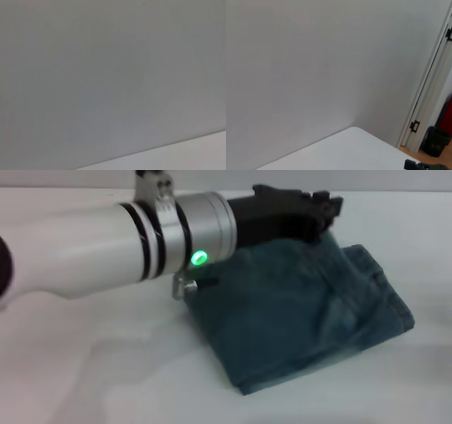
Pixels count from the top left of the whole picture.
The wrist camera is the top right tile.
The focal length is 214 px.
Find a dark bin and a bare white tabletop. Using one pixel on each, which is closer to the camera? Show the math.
Dark bin: pixel (434, 142), depth ≈ 175.9 cm
Bare white tabletop: pixel (349, 152), depth ≈ 59.4 cm
Compare the depths: 59.4 < 175.9
Answer: bare white tabletop
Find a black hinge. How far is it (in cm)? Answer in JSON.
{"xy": [413, 126], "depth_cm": 173.2}
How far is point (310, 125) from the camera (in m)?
0.545
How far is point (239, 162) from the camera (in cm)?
40.7
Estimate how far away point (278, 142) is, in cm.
47.7
